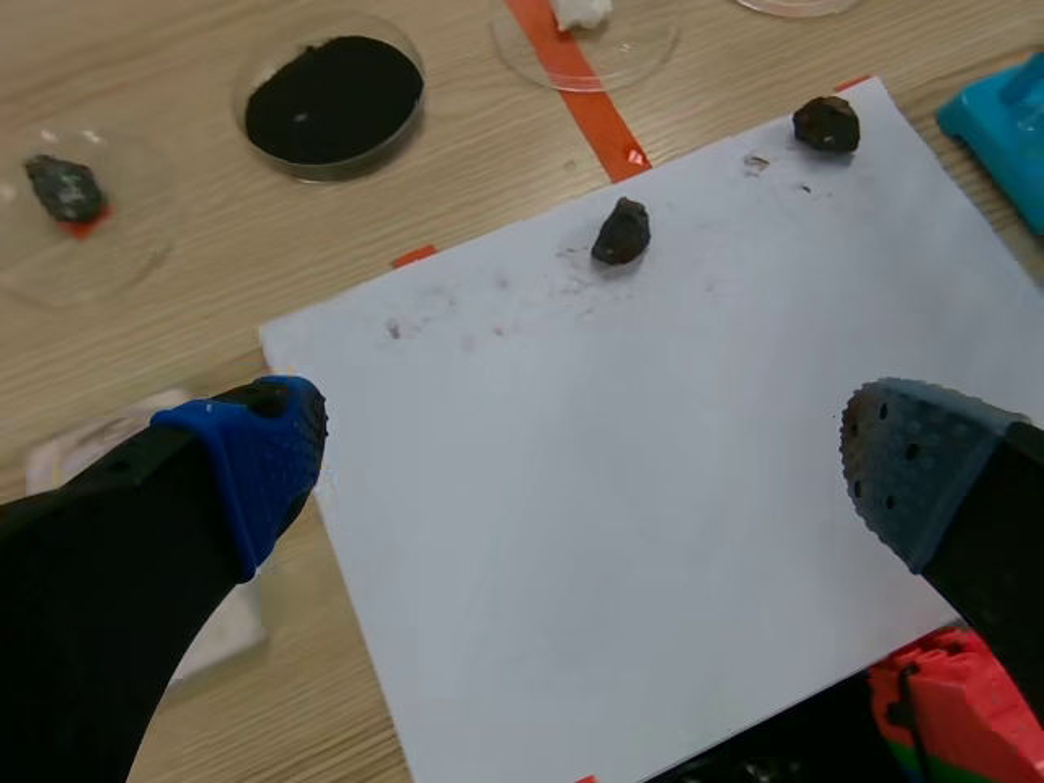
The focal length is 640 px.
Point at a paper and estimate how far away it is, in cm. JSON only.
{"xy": [653, 522], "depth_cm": 23.4}
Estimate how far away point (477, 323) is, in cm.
26.1
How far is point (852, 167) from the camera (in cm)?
28.0
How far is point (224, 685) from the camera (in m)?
0.221
